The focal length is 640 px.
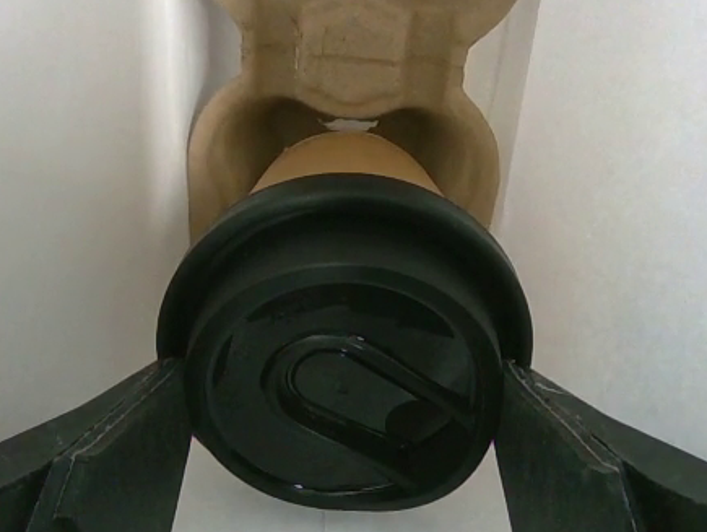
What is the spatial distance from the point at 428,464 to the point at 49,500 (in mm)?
87

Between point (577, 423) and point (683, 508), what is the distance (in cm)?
3.5

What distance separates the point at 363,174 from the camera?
0.131 m

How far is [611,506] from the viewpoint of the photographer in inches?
3.25

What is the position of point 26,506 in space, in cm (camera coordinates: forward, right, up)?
(7.2, -3.7, -2.7)

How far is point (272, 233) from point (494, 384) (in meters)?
0.055

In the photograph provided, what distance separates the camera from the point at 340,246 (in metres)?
0.123

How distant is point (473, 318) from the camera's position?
0.406 ft

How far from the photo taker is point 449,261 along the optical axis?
130mm

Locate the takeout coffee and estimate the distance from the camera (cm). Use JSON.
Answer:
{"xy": [343, 363], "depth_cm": 13.5}

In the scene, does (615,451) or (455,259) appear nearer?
(615,451)

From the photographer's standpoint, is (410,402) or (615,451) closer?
(615,451)

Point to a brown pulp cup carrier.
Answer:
(346, 20)

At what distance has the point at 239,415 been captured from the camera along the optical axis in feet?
0.460

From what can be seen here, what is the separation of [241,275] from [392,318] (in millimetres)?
31

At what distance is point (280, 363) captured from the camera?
13.3 cm

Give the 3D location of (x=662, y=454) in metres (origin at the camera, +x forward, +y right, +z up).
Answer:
(0.089, 0.043, -0.026)

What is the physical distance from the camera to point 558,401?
11.3 cm

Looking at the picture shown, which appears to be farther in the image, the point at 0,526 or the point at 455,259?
the point at 455,259
